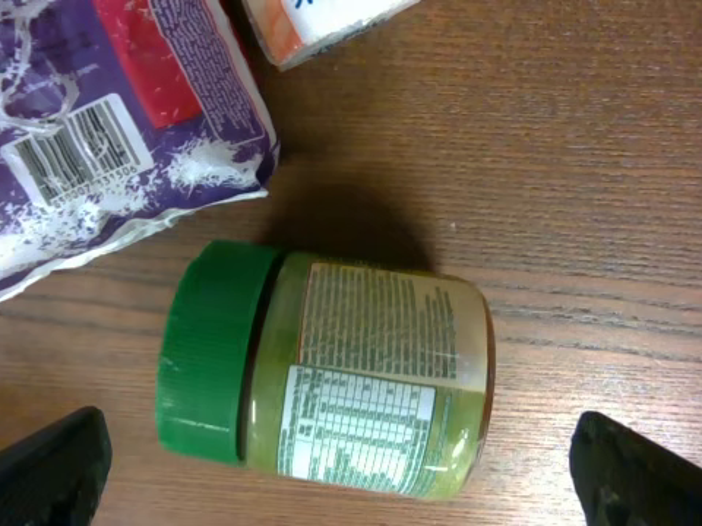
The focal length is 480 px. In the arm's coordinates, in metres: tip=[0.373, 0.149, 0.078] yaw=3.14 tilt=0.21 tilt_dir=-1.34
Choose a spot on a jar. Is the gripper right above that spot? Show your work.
Jar: at (328, 377)
Going straight down, the gripper lands at: (342, 386)
Error right in the picture: about -0.004 m
Error up in the picture: about 0.001 m
Picture right, in the arm's axes = (cos(yaw), sin(yaw)) = (cos(3.14), sin(3.14)) = (-1.000, 0.002)
Picture up, in the arm's axes = (-sin(yaw), cos(yaw)) = (-0.002, -1.000)
Move = error right * picture right + error up * picture up = -0.004 * (-1.000, 0.002) + 0.001 * (-0.002, -1.000) = (0.004, -0.001) m
Goal = tip + move = (0.373, 0.149) + (0.004, -0.001) = (0.377, 0.148) m
Distance to move = sqrt(0.004^2 + (-0.001)^2) = 0.004 m
Lined up (within 0.02 m)? 0.004 < 0.02, so yes
